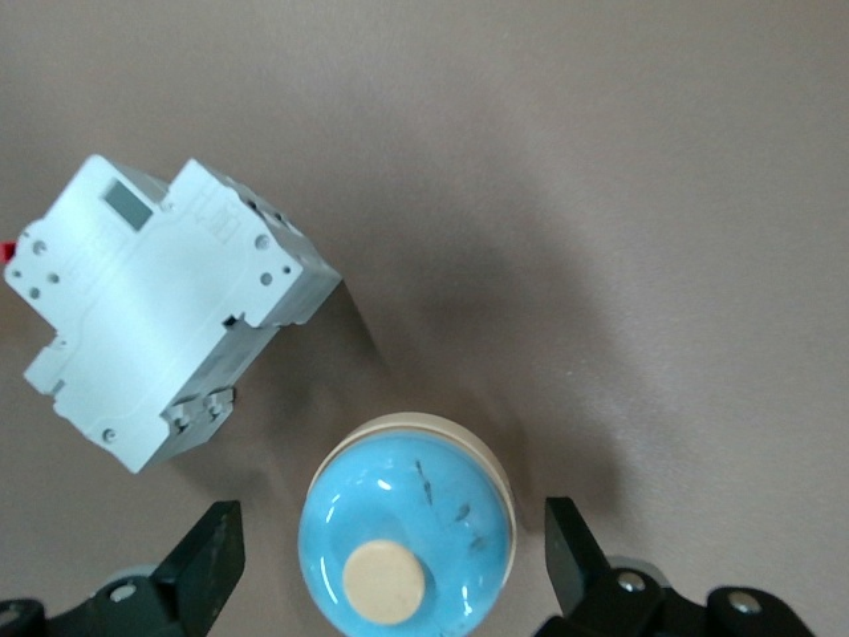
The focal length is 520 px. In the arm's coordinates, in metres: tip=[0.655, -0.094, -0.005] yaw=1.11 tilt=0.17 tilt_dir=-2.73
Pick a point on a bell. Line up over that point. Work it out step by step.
Bell: at (405, 531)
Where the gripper would land: (393, 507)
Gap right in the image: about 0.011 m
Gap up in the image: about 0.009 m (measured parallel to the ground, though from here the point appears below the landing spot)
Image right, in the arm's axes = (cos(yaw), sin(yaw)) = (cos(1.11), sin(1.11)) = (0.445, 0.896)
Image up, in the arm's axes = (-sin(yaw), cos(yaw)) = (-0.896, 0.445)
Move = gap right * image right + gap up * image up = 0.011 * (0.445, 0.896) + 0.009 * (-0.896, 0.445) = (-0.003, 0.014) m
New position = tip + move = (0.655, -0.094) + (-0.003, 0.014) = (0.652, -0.080) m
Distance to move = sqrt((-0.003)^2 + 0.014^2) = 0.014 m
Lined up before moving (within 0.02 m)? 0.014 < 0.02, so yes
